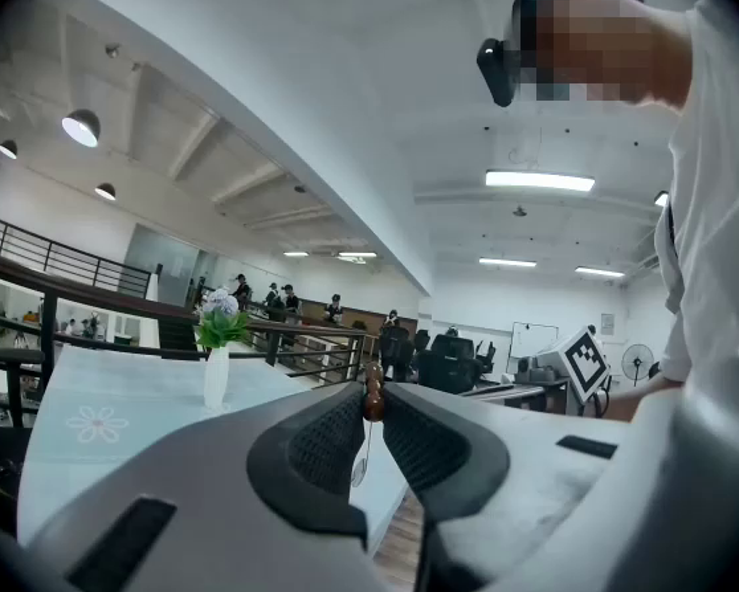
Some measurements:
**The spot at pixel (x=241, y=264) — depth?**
569 cm

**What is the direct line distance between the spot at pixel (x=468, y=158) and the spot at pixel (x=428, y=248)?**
231 cm

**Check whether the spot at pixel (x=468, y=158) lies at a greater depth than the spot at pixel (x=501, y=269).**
no

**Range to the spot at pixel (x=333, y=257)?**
627 cm

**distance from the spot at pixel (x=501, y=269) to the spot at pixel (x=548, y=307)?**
164 cm

